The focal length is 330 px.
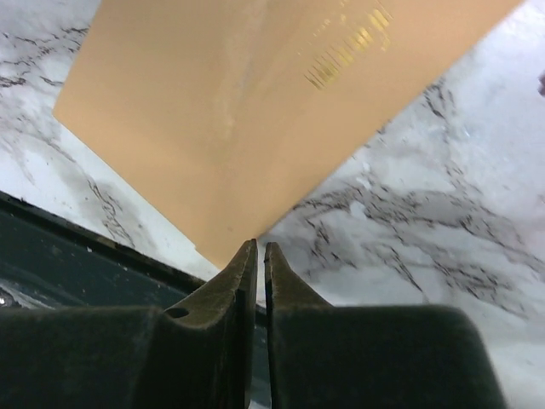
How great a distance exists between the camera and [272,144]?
135mm

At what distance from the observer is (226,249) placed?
0.165 metres

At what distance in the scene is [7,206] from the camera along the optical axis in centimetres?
19.6

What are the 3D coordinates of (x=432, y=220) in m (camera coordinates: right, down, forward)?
(0.063, 0.005, 0.134)

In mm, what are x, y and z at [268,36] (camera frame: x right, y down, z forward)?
(-2, -61, 118)

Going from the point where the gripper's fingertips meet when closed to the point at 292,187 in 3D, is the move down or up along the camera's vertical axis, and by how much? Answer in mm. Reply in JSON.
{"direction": "up", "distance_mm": 27}

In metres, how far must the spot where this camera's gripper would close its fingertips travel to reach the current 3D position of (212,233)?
0.029

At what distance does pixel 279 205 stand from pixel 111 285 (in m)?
0.122

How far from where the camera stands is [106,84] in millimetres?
145

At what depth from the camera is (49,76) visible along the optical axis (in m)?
0.151

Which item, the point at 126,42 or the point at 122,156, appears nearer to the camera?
the point at 126,42

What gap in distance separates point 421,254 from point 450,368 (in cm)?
12.1

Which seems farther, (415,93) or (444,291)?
(444,291)

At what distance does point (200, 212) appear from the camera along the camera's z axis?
0.160 metres

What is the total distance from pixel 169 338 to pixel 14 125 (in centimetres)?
18.2

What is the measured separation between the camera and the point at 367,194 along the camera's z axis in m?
0.136

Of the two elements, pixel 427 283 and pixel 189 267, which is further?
pixel 189 267

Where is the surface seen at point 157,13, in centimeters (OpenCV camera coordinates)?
(-4.4, -7.3, 12.5)

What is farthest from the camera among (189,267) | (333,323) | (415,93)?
(189,267)

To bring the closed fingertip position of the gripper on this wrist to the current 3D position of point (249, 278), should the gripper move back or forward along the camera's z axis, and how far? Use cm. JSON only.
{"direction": "back", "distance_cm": 2.7}

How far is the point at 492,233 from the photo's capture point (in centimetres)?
13.0

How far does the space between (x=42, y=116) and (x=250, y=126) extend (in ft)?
0.356

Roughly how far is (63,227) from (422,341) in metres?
0.212

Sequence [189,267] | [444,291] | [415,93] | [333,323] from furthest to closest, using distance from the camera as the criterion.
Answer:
[189,267]
[444,291]
[415,93]
[333,323]

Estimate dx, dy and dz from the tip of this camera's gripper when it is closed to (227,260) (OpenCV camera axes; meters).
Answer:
(-0.018, 0.007, 0.019)

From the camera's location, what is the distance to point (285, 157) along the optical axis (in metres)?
0.136

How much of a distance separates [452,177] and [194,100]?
0.105m
